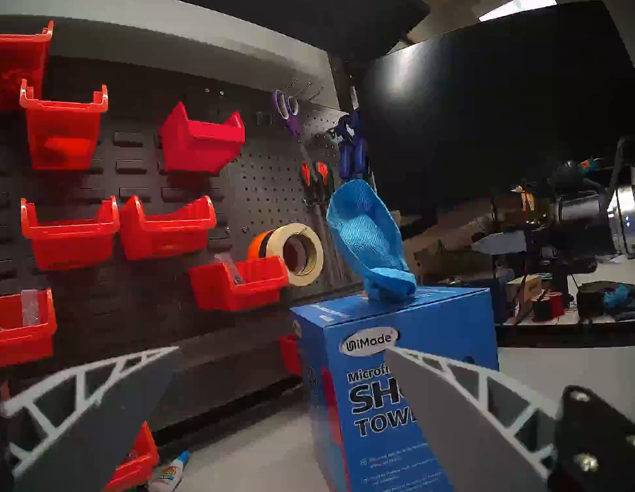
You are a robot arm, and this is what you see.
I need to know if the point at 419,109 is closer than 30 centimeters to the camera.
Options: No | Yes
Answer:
No
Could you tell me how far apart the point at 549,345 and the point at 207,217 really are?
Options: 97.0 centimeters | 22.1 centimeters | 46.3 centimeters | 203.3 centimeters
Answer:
97.0 centimeters
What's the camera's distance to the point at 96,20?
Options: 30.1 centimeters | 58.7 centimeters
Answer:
58.7 centimeters
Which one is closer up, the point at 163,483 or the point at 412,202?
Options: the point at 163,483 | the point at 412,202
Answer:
the point at 163,483
